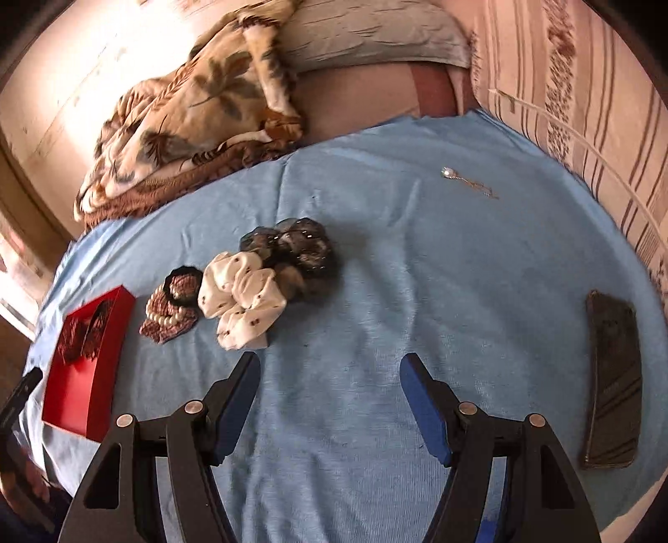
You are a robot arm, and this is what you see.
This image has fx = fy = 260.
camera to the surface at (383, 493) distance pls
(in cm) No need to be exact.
From where the picture was taken, the surface at (383, 493) is about 13 cm away.
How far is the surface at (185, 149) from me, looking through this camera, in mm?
The range from the camera to the surface at (185, 149) is 403 mm.
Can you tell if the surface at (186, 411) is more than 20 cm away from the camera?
No.
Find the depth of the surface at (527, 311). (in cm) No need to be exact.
In camera coordinates, the surface at (527, 311) has a depth of 17 cm.
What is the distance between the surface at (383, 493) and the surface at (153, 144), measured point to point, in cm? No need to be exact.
Taking depth into account, the surface at (383, 493) and the surface at (153, 144) are 64 cm apart.
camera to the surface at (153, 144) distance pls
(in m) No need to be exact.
The distance from the camera to the surface at (153, 144) is 0.38 m.
